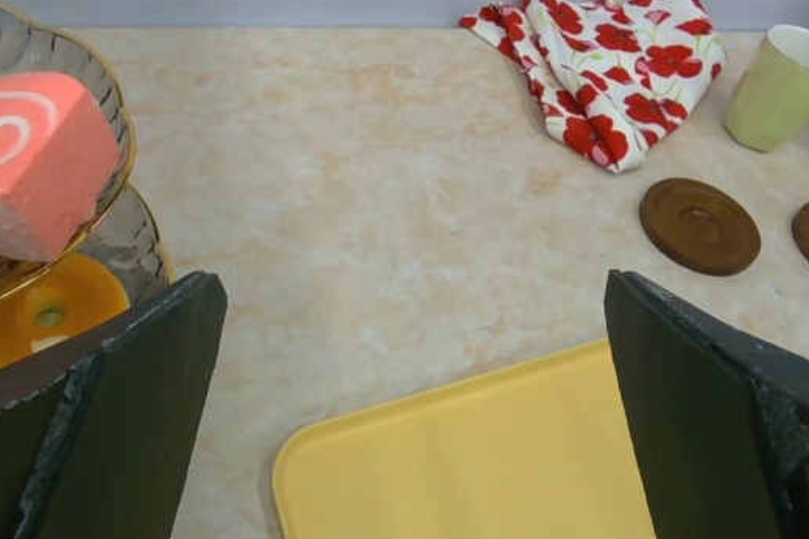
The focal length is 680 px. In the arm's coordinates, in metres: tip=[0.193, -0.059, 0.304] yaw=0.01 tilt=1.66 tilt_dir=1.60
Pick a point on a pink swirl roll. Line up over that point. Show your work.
Pink swirl roll: at (17, 153)
Going straight down, the gripper lands: below the image
Gap right in the image ≈ -0.120 m
Gap up in the image ≈ 0.068 m
Image right, in the arm's axes = (cos(yaw), sin(yaw)) = (cos(0.01), sin(0.01)) = (1.000, 0.010)
Image up, in the arm's axes = (-sin(yaw), cos(yaw)) = (-0.010, 1.000)
Move = gap right * image right + gap up * image up = -0.120 * (1.000, 0.010) + 0.068 * (-0.010, 1.000) = (-0.121, 0.067) m
New position = tip + move = (0.193, -0.059) + (-0.121, 0.067) = (0.072, 0.008) m
Length of the move = sqrt((-0.121)^2 + 0.067^2) = 0.138 m
Already lined up (within 0.02 m)? 0.138 >= 0.02, so no
